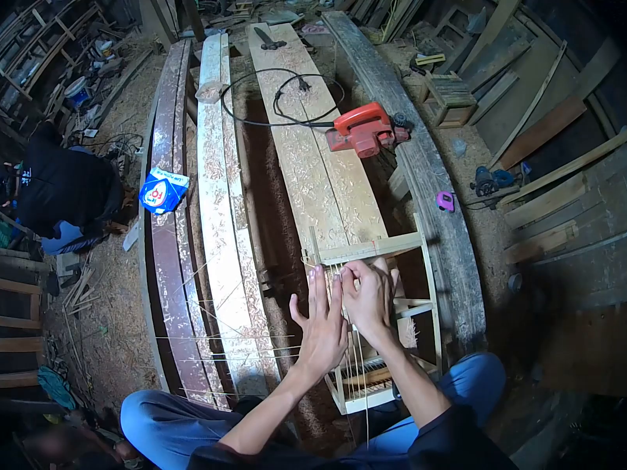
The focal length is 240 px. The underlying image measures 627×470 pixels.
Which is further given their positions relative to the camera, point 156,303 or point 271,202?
point 271,202

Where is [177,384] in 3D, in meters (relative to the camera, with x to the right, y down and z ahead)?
(-0.390, 0.437, 0.518)

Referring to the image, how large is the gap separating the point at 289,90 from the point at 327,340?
2.638ft

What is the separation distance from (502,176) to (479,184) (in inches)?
8.64

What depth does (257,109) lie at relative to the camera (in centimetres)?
128.3

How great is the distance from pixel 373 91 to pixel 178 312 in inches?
39.42

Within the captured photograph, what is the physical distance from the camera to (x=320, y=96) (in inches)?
30.19

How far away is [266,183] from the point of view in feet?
3.512

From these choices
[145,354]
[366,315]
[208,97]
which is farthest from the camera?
[145,354]

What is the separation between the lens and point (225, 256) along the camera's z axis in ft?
2.014

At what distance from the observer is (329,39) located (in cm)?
100.3

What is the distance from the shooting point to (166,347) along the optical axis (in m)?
0.551

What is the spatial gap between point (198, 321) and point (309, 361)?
15.15 inches

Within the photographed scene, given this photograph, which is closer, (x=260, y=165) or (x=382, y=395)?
(x=382, y=395)

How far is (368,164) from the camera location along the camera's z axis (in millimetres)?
1271

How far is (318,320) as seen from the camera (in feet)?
1.214

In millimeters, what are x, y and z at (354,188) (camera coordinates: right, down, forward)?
(118, -135, 688)

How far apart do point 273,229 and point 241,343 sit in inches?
21.56

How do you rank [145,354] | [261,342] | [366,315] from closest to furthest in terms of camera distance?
[366,315], [261,342], [145,354]

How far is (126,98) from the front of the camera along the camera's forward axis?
1503 millimetres

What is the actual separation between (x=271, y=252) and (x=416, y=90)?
151.0 cm

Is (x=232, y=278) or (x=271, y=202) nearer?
(x=232, y=278)

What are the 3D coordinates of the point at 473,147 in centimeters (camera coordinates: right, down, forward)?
(109.3, -59.2, 129.4)
